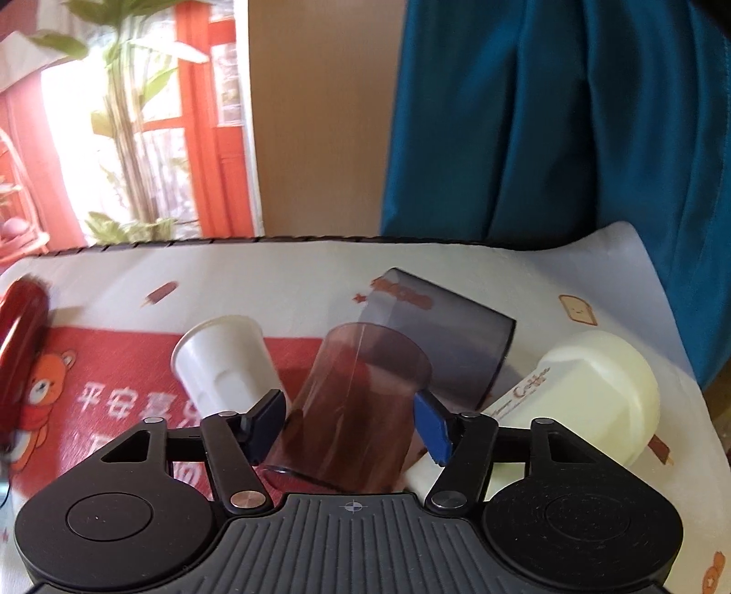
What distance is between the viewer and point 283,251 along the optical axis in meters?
0.36

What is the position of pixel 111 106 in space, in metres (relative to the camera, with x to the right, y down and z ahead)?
(-0.407, -0.363, 0.389)

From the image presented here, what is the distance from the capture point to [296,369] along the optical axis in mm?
247

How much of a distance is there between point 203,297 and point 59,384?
167mm

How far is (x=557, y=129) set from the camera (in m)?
0.24

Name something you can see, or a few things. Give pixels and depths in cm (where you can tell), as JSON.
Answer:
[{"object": "cream cup", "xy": [589, 393], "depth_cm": 12.8}, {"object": "grey translucent cup", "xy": [448, 328]}, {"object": "white paper cup", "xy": [223, 361], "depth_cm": 16.9}, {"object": "blue curtain", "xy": [570, 114], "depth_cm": 21.6}, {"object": "brown translucent cup", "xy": [360, 401]}]

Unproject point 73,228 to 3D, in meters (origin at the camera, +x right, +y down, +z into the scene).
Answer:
(-0.580, -0.191, 0.524)

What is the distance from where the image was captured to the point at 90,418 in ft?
0.65

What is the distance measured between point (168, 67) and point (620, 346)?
647 mm

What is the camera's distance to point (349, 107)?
0.37 meters

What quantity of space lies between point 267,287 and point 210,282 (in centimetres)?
6.2

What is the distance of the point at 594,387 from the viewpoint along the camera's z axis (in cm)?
13.0

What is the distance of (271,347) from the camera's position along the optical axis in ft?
0.85

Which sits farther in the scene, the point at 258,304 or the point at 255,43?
the point at 255,43

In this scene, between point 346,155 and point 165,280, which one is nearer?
point 165,280

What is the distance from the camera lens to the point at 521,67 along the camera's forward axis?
20.1 centimetres

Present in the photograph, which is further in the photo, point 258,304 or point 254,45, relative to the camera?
point 254,45

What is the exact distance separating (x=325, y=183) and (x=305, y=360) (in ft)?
1.07
